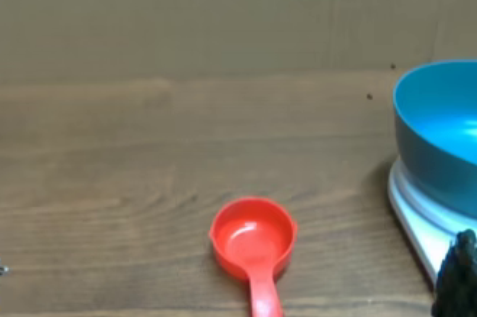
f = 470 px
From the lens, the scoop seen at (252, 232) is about 38.3 cm away.
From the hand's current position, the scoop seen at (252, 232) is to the right.
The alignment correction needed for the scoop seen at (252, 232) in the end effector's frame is 2.4 cm right and 19.5 cm down.
